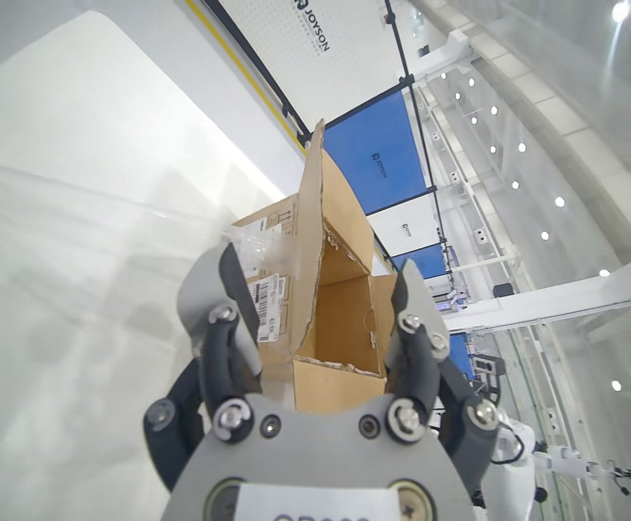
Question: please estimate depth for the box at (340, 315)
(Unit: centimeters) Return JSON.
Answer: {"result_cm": 55.0}

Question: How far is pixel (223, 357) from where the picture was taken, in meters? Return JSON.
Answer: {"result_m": 0.076}

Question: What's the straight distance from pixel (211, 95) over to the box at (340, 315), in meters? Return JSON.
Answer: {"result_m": 1.575}

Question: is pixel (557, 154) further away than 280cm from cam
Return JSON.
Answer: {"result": true}

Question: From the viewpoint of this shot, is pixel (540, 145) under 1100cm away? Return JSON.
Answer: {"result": true}

